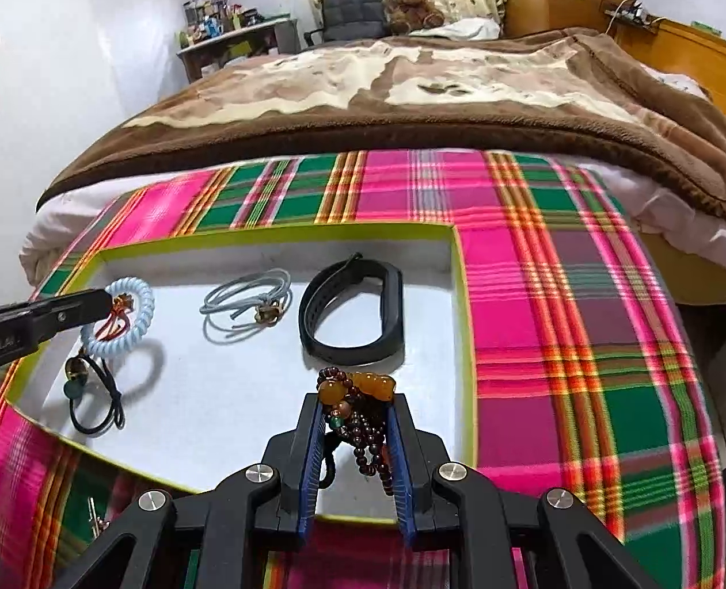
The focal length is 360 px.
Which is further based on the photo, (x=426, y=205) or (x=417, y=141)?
(x=417, y=141)

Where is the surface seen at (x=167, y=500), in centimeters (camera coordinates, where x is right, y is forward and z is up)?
(-4.3, 6.0, -4.5)

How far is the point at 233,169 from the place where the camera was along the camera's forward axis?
1.168ft

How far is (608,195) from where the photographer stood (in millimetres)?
248

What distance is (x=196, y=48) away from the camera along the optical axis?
177.3 centimetres

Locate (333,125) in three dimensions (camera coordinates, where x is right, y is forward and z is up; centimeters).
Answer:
(-3.9, 44.8, 23.4)

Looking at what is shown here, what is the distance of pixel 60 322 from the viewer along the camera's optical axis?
0.441ft

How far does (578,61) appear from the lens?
952 millimetres

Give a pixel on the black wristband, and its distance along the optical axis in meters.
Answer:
[354, 310], 0.195 meters

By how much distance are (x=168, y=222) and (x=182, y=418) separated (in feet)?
0.723

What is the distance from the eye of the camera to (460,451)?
0.127m

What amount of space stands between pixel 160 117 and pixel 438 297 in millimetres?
885

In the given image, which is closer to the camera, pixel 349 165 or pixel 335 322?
pixel 335 322

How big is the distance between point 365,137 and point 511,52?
4.088 ft

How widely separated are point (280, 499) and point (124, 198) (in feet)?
1.504

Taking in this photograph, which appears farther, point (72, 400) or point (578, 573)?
point (72, 400)

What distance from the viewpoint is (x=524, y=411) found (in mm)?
143

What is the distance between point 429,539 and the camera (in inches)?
2.42
